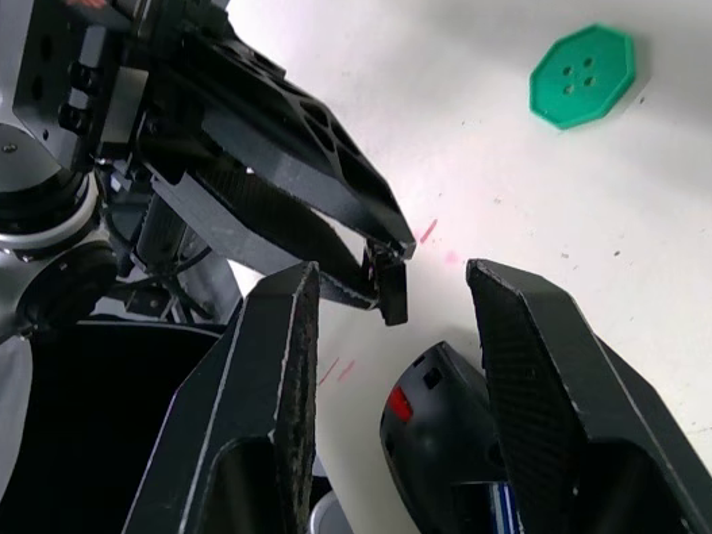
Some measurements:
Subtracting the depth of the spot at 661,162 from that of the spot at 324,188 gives -9.2 centimeters.
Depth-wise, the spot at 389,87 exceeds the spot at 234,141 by 21.1 centimeters.
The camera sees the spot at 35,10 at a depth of 11.6 centimeters.
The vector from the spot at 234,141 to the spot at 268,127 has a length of 1.0 centimeters.
